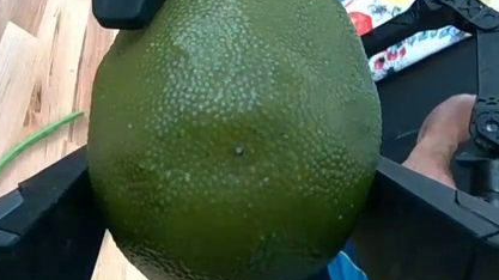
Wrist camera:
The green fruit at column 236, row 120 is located 4.1 cm from the end effector's fingertips.
